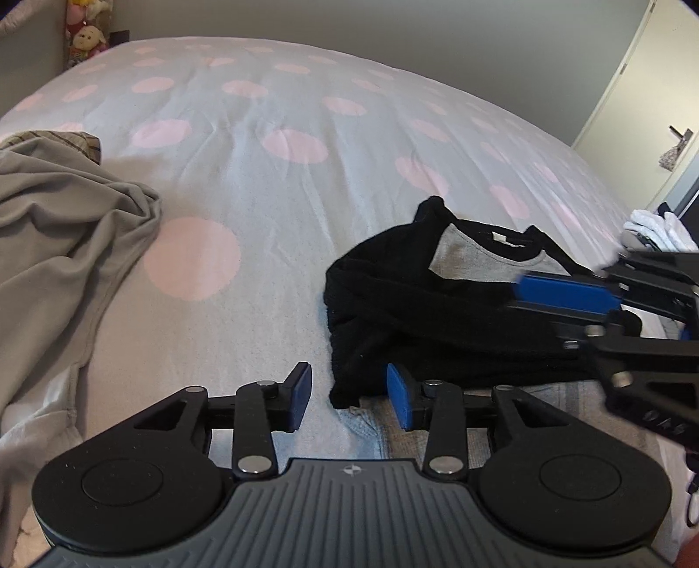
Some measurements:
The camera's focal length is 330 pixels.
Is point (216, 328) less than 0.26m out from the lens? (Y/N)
Y.
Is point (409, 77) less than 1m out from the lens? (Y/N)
Y.
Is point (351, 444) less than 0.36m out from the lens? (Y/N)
Y.
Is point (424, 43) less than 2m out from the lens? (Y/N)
Y.
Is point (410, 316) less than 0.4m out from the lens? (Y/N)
Y.
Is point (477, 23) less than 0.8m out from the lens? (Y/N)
N.
